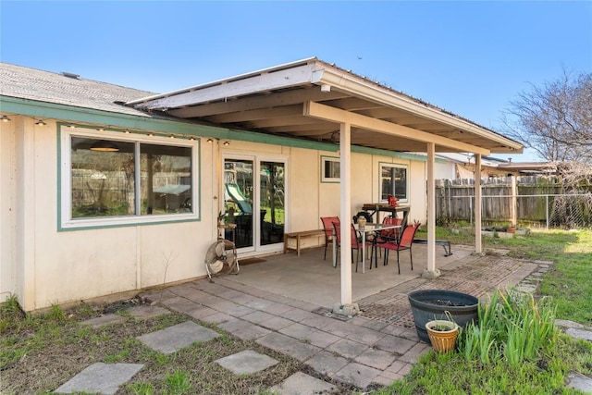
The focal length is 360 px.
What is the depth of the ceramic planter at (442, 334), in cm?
307.1
